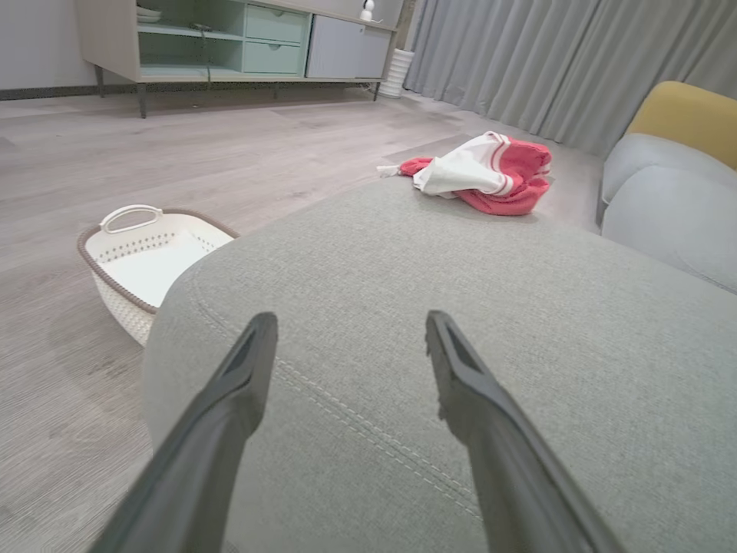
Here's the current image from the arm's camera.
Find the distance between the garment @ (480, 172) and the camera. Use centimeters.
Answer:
Its depth is about 46.5 centimeters.
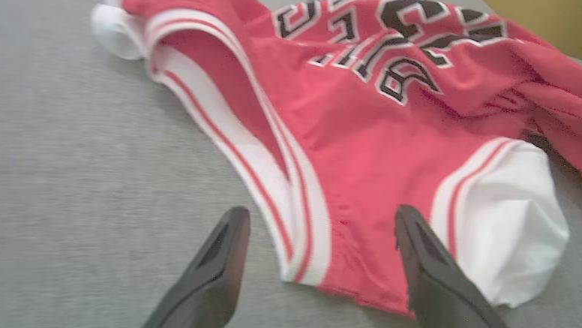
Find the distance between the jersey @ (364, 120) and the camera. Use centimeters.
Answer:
Its depth is about 22.7 centimeters.
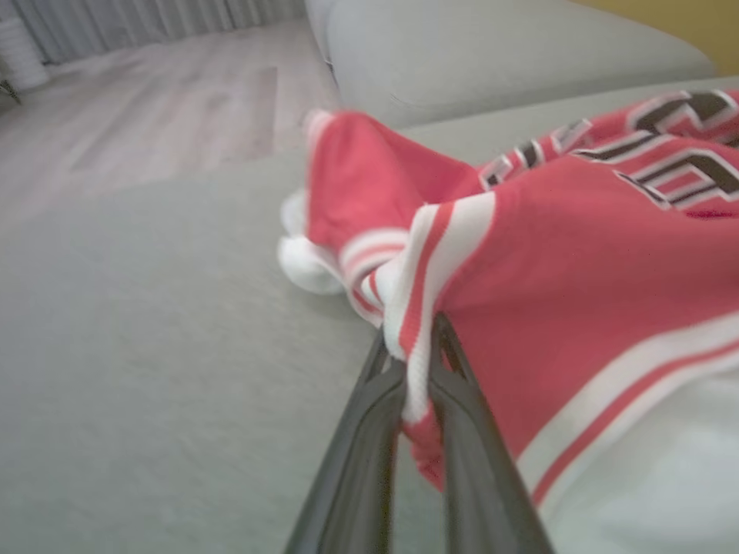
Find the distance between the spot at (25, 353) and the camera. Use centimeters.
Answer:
Its depth is about 21.6 centimeters.
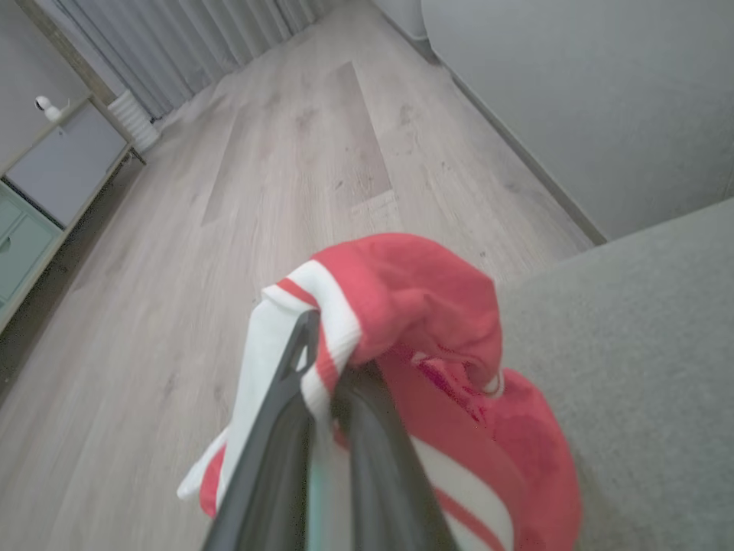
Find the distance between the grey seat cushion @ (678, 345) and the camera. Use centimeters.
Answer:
Its depth is about 18.6 centimeters.
